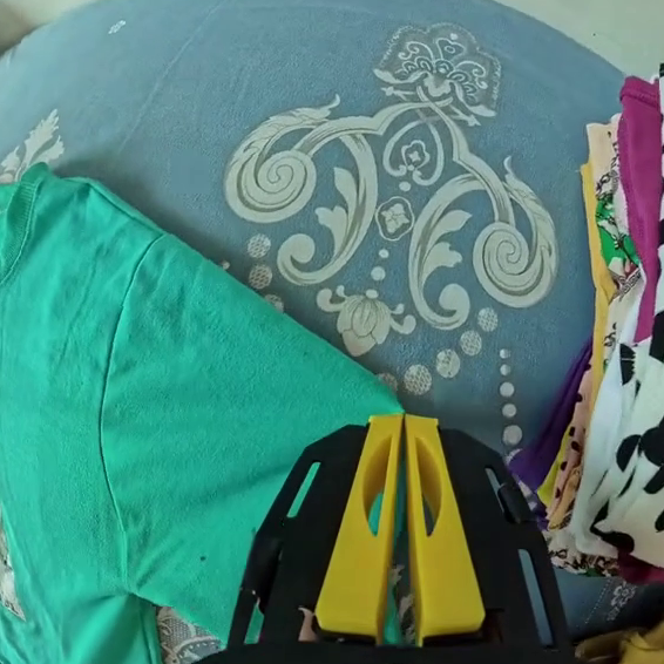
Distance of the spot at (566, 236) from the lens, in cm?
Roughly 27 cm from the viewpoint.
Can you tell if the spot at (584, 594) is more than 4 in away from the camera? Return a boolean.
true
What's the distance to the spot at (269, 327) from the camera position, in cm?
About 25 cm from the camera.
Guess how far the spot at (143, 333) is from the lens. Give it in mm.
The camera is 255 mm from the spot at (143, 333).
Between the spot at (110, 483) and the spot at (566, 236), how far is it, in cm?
My estimate is 48 cm.
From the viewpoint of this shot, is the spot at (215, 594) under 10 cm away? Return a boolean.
false
